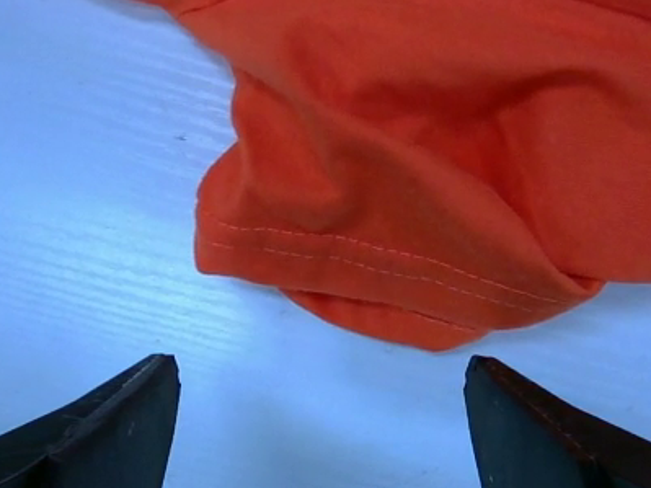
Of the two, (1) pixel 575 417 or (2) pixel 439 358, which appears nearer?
(1) pixel 575 417

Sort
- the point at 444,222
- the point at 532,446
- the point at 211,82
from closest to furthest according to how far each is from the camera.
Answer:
the point at 532,446
the point at 444,222
the point at 211,82

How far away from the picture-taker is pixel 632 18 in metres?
0.161

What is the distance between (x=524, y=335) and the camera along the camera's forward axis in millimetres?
178

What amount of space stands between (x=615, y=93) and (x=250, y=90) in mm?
91

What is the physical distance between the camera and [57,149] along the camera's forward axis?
0.606 ft

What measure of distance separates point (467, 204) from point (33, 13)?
0.425 ft

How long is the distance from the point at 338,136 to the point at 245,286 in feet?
0.185

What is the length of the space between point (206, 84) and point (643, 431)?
15.5 centimetres

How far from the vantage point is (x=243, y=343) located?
0.188m

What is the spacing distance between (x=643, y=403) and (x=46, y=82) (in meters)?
0.190

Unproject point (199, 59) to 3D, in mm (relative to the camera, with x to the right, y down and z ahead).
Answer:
(-34, -50, 177)

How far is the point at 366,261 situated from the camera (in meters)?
0.165

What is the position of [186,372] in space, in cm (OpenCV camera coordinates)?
(-4.2, 3.9, 19.1)

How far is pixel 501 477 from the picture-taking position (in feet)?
0.379

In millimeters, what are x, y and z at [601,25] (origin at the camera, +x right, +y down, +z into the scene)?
(68, -54, 161)

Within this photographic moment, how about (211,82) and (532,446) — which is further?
(211,82)

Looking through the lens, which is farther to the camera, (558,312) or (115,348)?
(115,348)

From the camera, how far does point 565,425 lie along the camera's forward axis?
9.6 cm

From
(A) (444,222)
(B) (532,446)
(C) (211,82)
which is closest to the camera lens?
(B) (532,446)

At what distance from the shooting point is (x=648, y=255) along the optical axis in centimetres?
16.1

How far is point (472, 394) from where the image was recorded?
14.2cm

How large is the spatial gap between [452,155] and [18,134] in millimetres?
123
